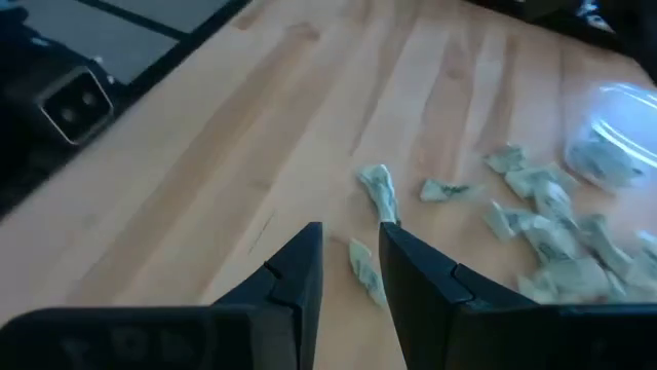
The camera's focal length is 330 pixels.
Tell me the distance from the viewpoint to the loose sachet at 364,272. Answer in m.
0.221 metres.
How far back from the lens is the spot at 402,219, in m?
0.255 metres.
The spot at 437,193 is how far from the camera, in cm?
27.1 centimetres.
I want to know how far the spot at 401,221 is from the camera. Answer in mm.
254 millimetres.
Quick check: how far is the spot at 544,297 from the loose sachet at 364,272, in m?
0.125 metres.
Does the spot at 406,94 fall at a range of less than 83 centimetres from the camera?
Yes.
